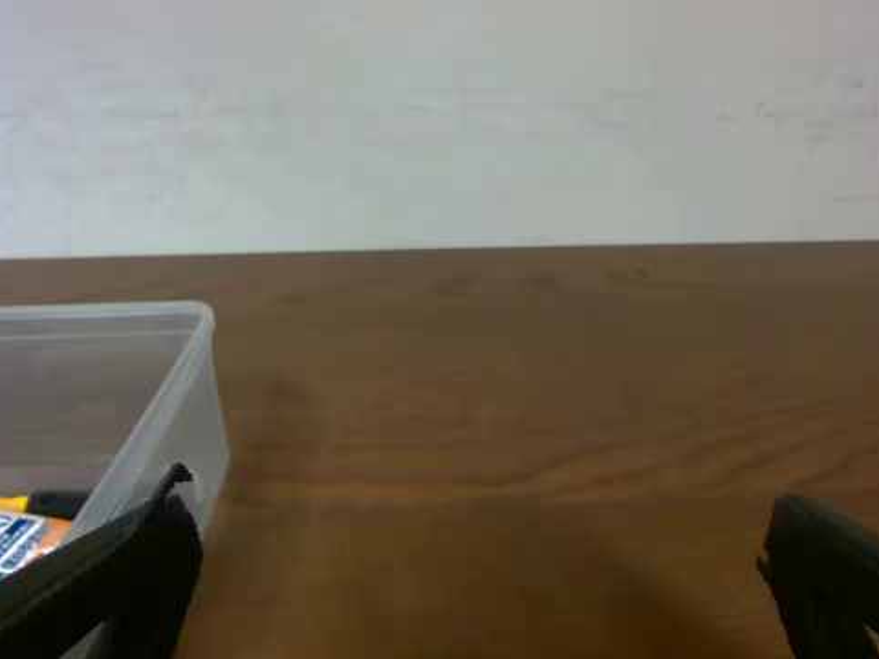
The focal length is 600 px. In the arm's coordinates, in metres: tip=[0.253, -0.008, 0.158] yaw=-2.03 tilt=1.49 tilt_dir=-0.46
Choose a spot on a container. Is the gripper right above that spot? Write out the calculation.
Container: pixel (55, 396)
Spot straight below the gripper: below the picture
Error right in the picture ≈ -0.238 m
Error up in the picture ≈ 0.199 m
Picture right, in the arm's axes = (cos(yaw), sin(yaw)) = (cos(-2.03), sin(-2.03)) = (-0.443, -0.896)
Picture up, in the arm's axes = (-sin(yaw), cos(yaw)) = (0.896, -0.443)
Move = error right * picture right + error up * picture up = -0.238 * (-0.443, -0.896) + 0.199 * (0.896, -0.443) = (0.284, 0.125) m
New position = tip + move = (0.253, -0.008) + (0.284, 0.125) = (0.537, 0.117) m
Distance to move = sqrt(0.284^2 + 0.125^2) = 0.310 m
Lined up (within 0.02 m)? 0.310 >= 0.02, so no
